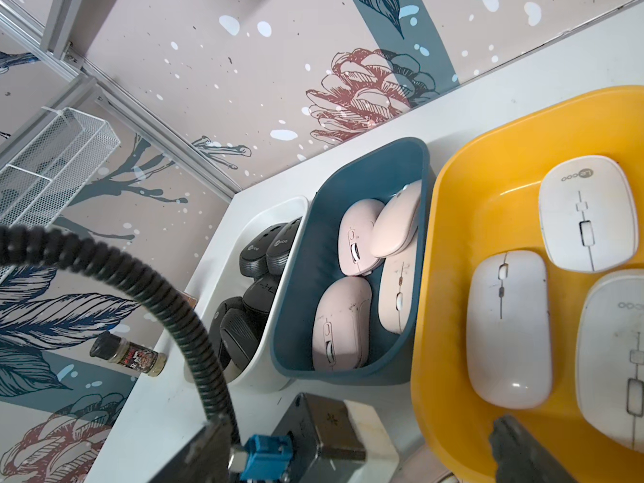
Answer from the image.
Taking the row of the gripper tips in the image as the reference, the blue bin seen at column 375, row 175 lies above it.
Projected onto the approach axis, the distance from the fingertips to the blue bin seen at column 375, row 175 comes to 13 inches.
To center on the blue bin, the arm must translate right.
